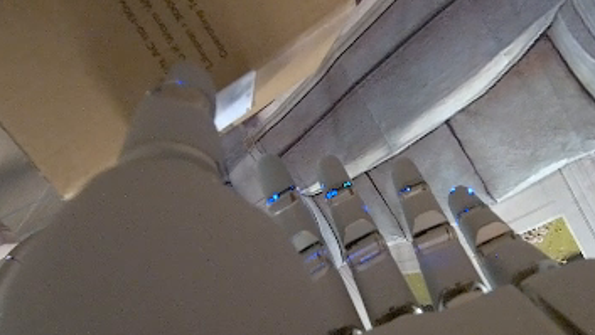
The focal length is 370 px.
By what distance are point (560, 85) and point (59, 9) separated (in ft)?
1.767

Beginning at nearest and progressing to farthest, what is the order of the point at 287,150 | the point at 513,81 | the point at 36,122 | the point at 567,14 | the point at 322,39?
the point at 36,122 → the point at 322,39 → the point at 567,14 → the point at 513,81 → the point at 287,150

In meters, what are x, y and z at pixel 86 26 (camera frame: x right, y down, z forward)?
(-0.083, -0.051, 0.173)

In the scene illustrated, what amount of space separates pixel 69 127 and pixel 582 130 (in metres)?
0.575

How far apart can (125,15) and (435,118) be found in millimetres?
479

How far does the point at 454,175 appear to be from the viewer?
577 mm

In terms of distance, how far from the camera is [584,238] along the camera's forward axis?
1.713ft

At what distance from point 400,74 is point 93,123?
0.484 m

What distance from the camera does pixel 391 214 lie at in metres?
0.699

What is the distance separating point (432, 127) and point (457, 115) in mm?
41

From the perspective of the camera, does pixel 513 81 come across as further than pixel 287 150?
No

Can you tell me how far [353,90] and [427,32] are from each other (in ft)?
0.480

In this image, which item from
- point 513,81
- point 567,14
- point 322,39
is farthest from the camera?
point 513,81

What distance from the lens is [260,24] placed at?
0.591 ft

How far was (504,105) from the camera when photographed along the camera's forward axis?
1.691 ft

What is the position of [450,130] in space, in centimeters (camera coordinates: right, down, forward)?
(23.7, -5.1, 55.8)

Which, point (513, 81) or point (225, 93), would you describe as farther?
point (513, 81)

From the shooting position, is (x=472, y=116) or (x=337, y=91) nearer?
(x=472, y=116)

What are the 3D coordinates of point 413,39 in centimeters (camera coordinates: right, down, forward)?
(17.1, -16.8, 54.9)

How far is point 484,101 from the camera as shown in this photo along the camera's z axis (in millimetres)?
526

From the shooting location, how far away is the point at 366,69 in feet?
1.996

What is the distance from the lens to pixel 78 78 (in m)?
0.173

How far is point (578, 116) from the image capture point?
475mm
